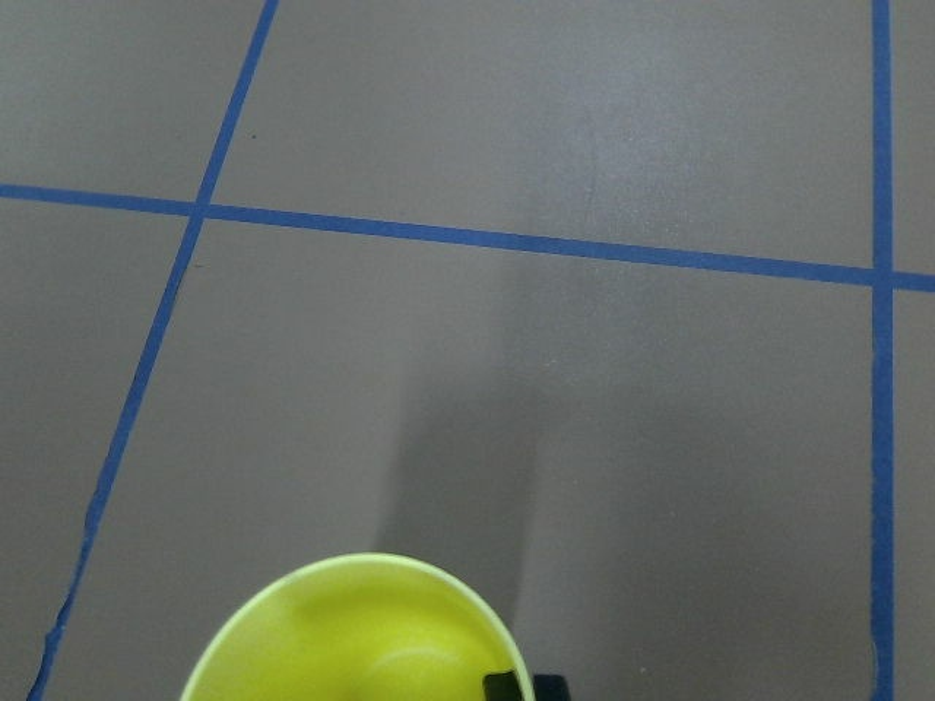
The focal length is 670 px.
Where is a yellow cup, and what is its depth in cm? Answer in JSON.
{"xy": [368, 627], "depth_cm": 22.1}
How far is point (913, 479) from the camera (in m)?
0.328
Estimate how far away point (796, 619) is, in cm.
31.5
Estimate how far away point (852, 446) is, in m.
0.336
